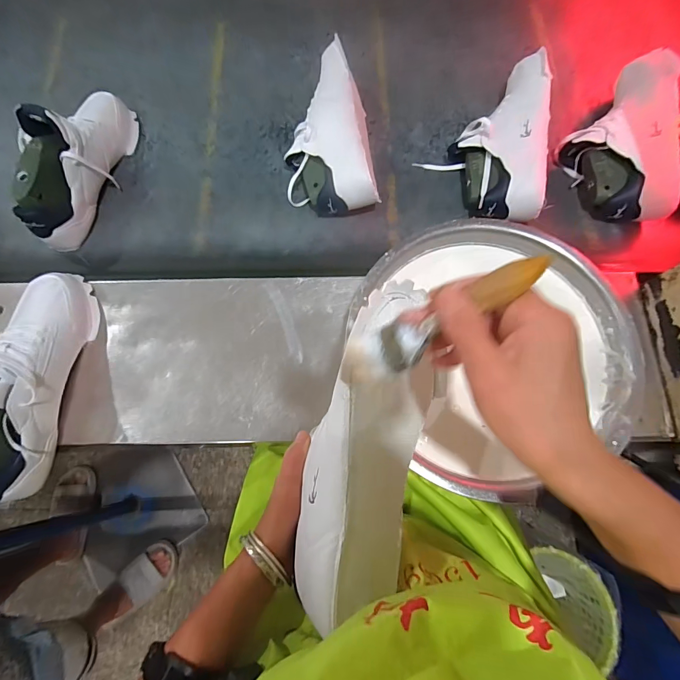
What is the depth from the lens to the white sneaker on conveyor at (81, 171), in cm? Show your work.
Opposite edges: (78, 107), (78, 249)
Real size across the view ≈ 22.6 cm
Size in pixels = 249 − 107 = 142 px
Focal length ≈ 370 px
Distance = focal length × real size ÷ size in pixels = 370 × 22.6 ÷ 142 = 58.9 cm
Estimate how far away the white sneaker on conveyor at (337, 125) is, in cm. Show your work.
Opposite edges: (335, 34), (365, 208)
Real size across the view ≈ 29.1 cm
Size in pixels = √((365 − 335)² + (208 − 34)²) = 177 px
Distance = focal length × real size ÷ size in pixels = 370 × 29.1 ÷ 177 = 60.8 cm
